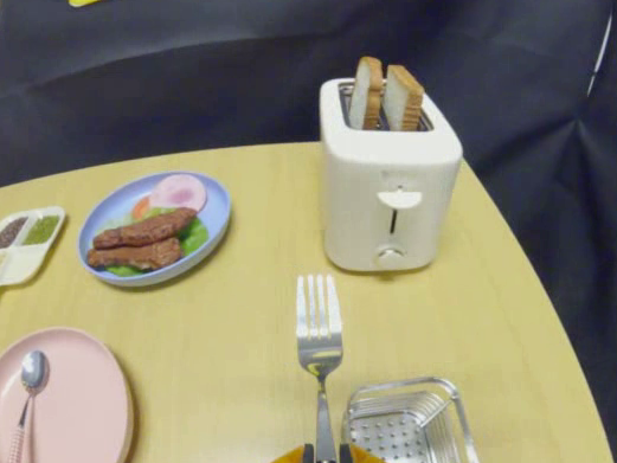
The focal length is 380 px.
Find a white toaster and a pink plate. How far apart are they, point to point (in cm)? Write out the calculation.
White toaster: pixel (386, 168), depth ~ 29.5 cm
Pink plate: pixel (81, 405), depth ~ 28.1 cm
Difference in the image plane ~ 37.1 cm
Depth difference = 29.5 - 28.1 = 1.4 cm
Total distance = sqrt(difference in the image plane**2 + depth difference**2) = sqrt(37.1**2 + 1.4**2) = 37.1 cm
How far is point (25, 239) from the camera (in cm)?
41.0
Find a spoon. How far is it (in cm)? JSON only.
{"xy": [33, 364], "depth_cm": 29.0}
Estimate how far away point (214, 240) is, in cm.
41.5
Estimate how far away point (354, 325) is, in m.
0.377
